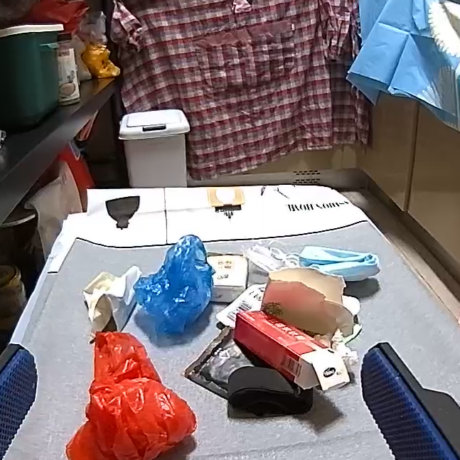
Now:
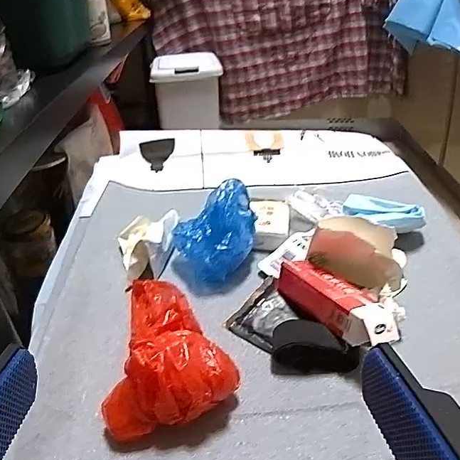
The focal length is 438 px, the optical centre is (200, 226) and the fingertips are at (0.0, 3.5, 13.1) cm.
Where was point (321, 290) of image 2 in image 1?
[274, 338]
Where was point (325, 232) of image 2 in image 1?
[276, 284]
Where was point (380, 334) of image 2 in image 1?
[330, 377]
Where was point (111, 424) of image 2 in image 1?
out of view
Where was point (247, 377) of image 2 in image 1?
[203, 421]
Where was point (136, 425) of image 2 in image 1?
out of view
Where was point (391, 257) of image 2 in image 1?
[341, 305]
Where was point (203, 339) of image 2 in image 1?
[160, 386]
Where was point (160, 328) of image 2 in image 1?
[120, 376]
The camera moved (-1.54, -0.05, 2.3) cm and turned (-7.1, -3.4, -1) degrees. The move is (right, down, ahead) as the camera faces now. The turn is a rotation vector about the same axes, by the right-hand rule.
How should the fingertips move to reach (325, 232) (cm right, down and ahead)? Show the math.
Match in image 1: (276, 284)
Lens distortion: too large to triangulate
Estimated depth ≈ 35.7 cm
Right of the camera ≈ 10.5 cm
Down from the camera ≈ 0.5 cm
From the fingertips = (right, down, depth) - fingertips = (10.5, 0.5, 35.7) - (0.0, 3.5, 13.1) = (10.5, -3.0, 22.6) cm
Would the fingertips close on that exact spot? no
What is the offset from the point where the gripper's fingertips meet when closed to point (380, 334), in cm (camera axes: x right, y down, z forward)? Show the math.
Match in image 1: (330, 377)
Lens distortion: too large to triangulate
Estimated depth ≈ 29.2 cm
Right of the camera ≈ 13.1 cm
Down from the camera ≈ 7.8 cm
From the fingertips = (right, down, depth) - fingertips = (13.1, 7.8, 29.2) - (0.0, 3.5, 13.1) = (13.1, 4.3, 16.1) cm
Would the fingertips close on that exact spot? no
